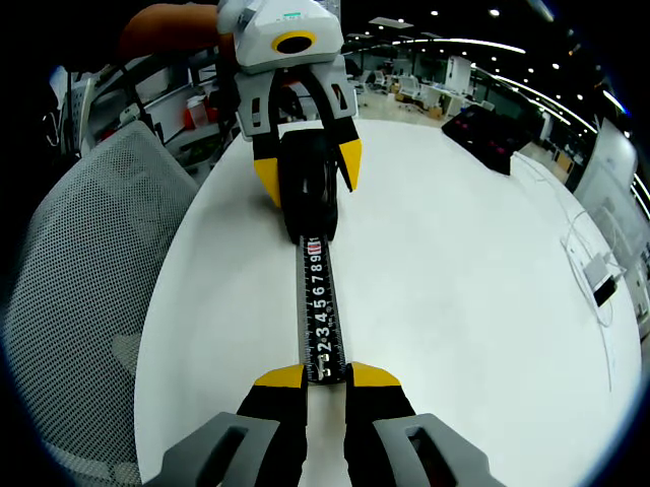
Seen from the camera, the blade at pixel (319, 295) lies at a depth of 5.8 inches.
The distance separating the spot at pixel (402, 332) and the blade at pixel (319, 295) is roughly 2.5 inches.
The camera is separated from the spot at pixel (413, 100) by 116.3 inches.
